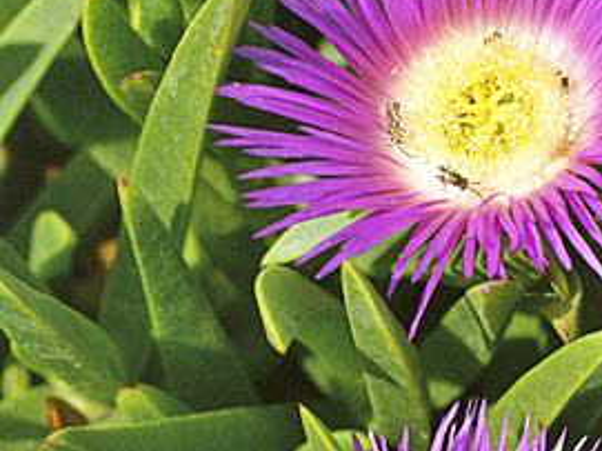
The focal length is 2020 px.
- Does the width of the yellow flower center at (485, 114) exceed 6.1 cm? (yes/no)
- No
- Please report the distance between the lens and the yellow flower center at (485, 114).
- Approximately 31.8 cm
